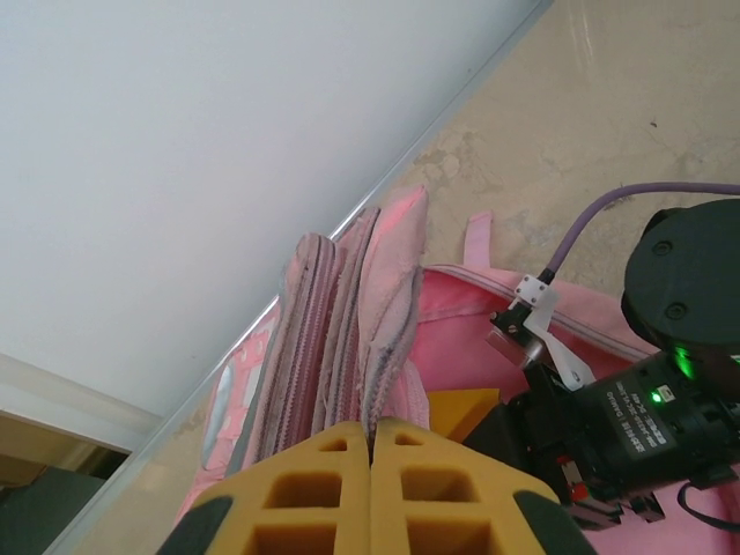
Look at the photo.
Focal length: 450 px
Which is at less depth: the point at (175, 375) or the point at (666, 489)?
the point at (666, 489)
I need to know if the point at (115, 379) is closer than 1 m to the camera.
yes
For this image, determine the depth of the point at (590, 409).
0.223 m
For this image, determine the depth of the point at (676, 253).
0.162 m
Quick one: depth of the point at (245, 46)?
0.506 m
